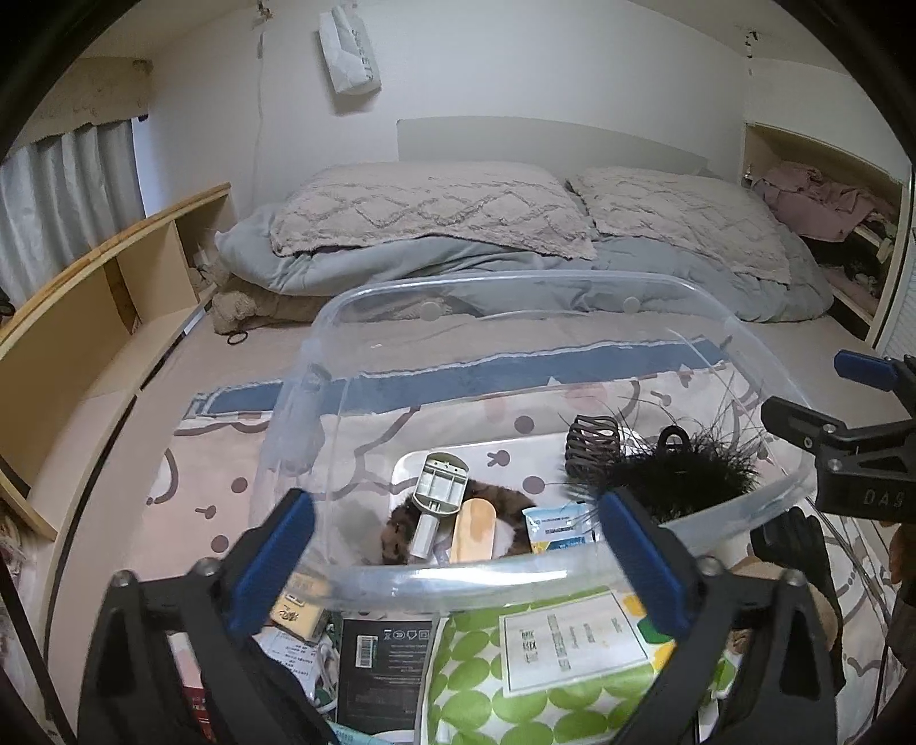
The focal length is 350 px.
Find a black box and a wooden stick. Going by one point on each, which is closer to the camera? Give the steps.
Black box: at (383, 664), depth ≈ 20.1 cm
Wooden stick: at (472, 530), depth ≈ 31.3 cm
Comparison: 20.1 < 31.3
Closer to the camera: black box
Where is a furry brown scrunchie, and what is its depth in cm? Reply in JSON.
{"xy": [400, 530], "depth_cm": 31.9}
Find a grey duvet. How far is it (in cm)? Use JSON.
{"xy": [515, 253], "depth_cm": 64.7}
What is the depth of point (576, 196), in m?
0.802
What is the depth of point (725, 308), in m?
0.263
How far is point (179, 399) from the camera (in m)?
0.483
